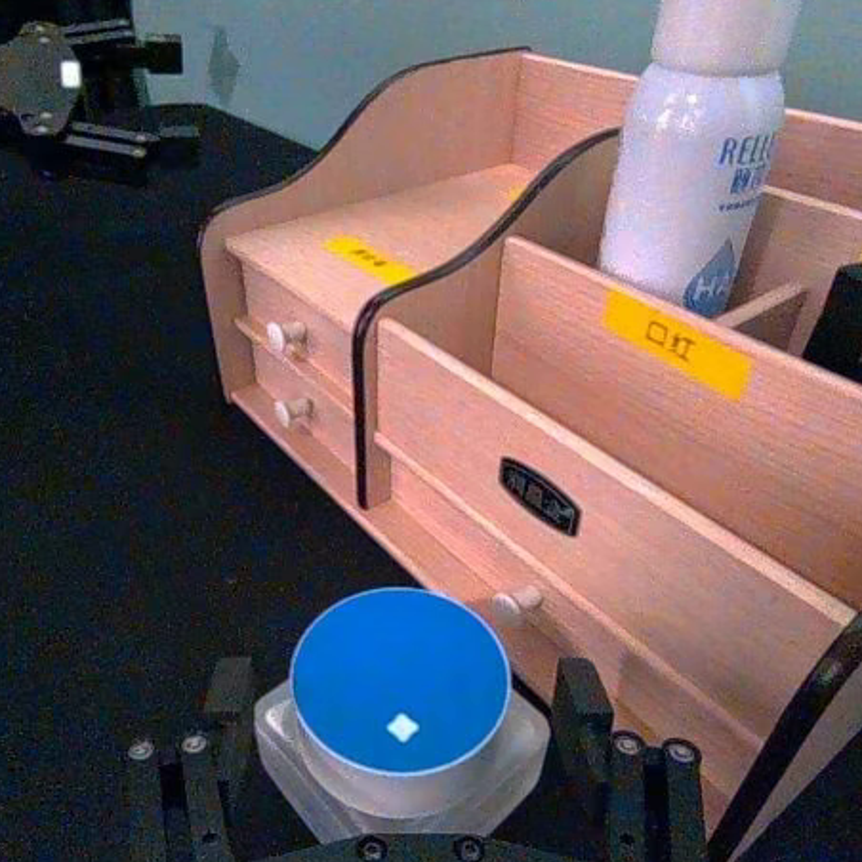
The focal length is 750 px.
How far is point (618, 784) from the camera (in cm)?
12.9
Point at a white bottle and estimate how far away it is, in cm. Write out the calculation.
Location: (706, 111)
Edge pixels: (628, 115), (771, 156)
Size in pixels = √((771 - 628)² + (156 - 115)²) = 149 px
Real size ≈ 4.2 cm
Distance = focal length × real size / size in pixels = 750 × 4.2 / 149 = 21.1 cm
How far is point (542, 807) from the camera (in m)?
0.215
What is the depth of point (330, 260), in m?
0.308
